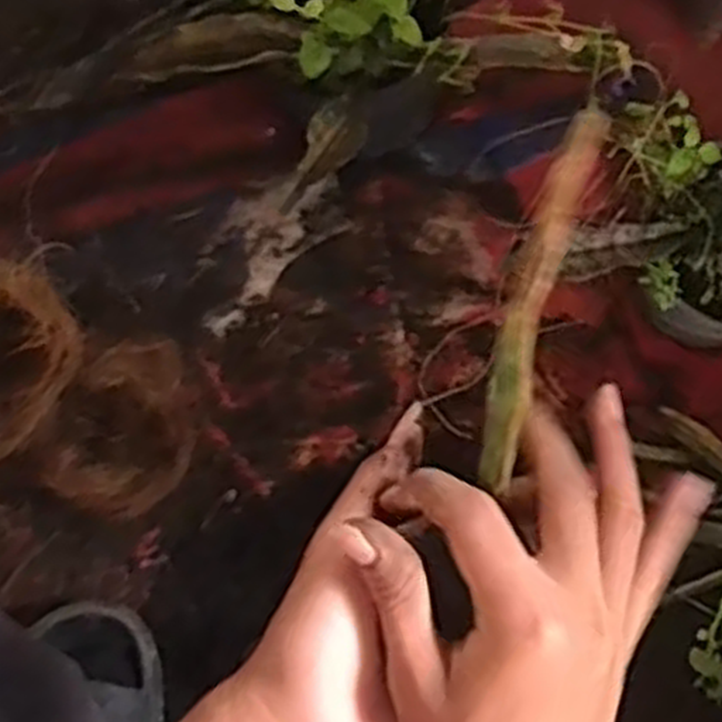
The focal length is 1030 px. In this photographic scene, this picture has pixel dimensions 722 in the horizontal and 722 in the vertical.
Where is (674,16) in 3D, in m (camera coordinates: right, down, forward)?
(0.255, -0.281, 0.814)

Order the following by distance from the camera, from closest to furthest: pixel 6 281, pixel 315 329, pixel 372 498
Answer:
pixel 372 498, pixel 6 281, pixel 315 329

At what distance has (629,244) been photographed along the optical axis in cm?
64.3

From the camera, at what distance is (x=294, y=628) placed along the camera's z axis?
343 millimetres

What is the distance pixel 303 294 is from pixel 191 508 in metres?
0.175

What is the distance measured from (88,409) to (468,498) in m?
0.394

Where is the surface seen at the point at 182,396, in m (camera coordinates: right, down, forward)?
(-0.119, 0.024, 0.696)

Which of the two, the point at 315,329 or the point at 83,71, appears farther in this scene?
the point at 315,329

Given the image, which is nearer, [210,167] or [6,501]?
[6,501]

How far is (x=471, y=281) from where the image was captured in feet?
2.515

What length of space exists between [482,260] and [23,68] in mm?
418

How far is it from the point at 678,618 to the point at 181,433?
13.75 inches

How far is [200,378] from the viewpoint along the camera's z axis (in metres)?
0.741

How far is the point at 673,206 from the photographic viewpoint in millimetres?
672

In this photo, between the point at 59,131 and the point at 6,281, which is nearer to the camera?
the point at 6,281

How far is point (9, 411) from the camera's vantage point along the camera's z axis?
2.081 ft

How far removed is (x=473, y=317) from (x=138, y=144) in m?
0.293

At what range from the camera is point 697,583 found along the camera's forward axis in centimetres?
67.1

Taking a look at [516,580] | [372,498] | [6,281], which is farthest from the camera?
[6,281]

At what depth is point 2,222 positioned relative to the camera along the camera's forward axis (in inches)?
30.52

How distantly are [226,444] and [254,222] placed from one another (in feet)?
0.557

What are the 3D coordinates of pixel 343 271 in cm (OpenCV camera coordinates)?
(-1.3, -6.8, 77.1)

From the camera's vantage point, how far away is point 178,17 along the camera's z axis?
67.1 centimetres
